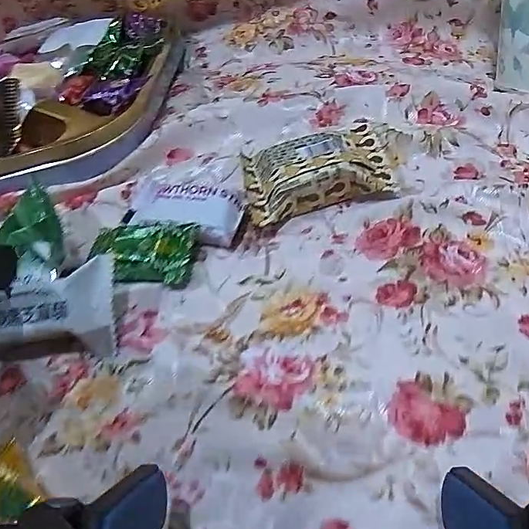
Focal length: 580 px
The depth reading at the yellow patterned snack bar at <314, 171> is 258mm.
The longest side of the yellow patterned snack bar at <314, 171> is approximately 73mm.
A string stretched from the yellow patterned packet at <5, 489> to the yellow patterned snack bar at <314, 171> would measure 187mm.
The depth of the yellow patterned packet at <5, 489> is 180mm.
